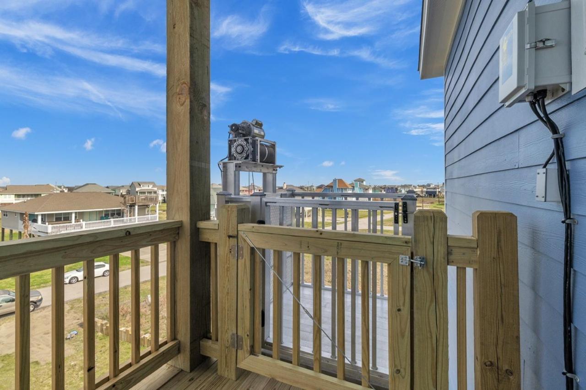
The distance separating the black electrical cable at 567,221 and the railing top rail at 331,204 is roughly 147 cm.
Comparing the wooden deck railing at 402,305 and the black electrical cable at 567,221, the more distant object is the wooden deck railing.
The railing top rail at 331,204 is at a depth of 250 cm.
